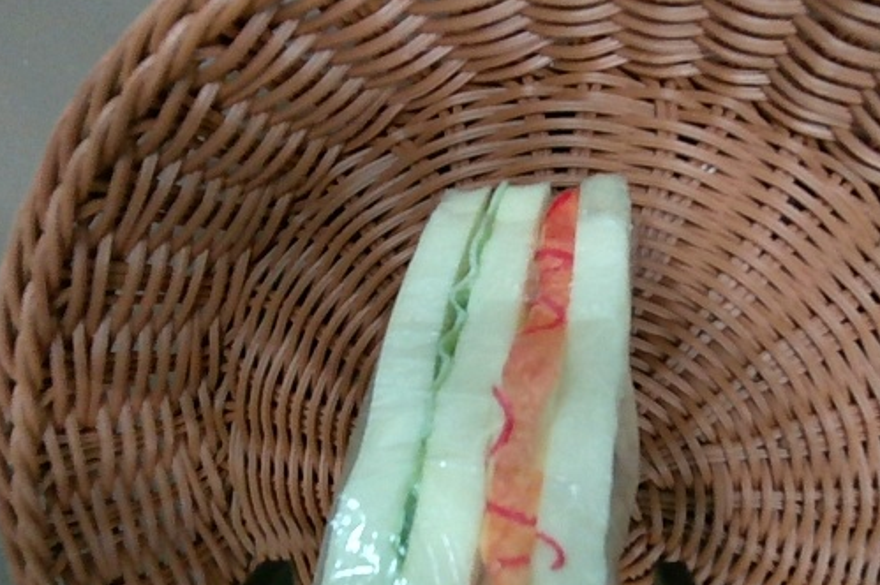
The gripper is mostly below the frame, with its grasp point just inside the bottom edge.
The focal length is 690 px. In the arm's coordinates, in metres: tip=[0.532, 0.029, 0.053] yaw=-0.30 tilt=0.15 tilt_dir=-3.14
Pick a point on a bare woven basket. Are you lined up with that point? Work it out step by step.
Bare woven basket: pixel (840, 117)
Going straight down, the gripper lands at: (506, 511)
Offset right in the image ≈ 0.081 m
Offset up in the image ≈ 0.106 m
Image right, in the arm's axes = (cos(yaw), sin(yaw)) = (cos(-0.30), sin(-0.30)) = (0.955, -0.296)
Image up, in the arm's axes = (-sin(yaw), cos(yaw)) = (0.296, 0.955)
Move = offset right · image right + offset up · image up = 0.081 · (0.955, -0.296) + 0.106 · (0.296, 0.955) = (0.109, 0.077) m
Goal = tip + move = (0.532, 0.029) + (0.109, 0.077) = (0.641, 0.106) m
Distance to move = √(0.109² + 0.077²) = 0.133 m
Lined up (within 0.02 m)? 0.133 ≥ 0.02, so no
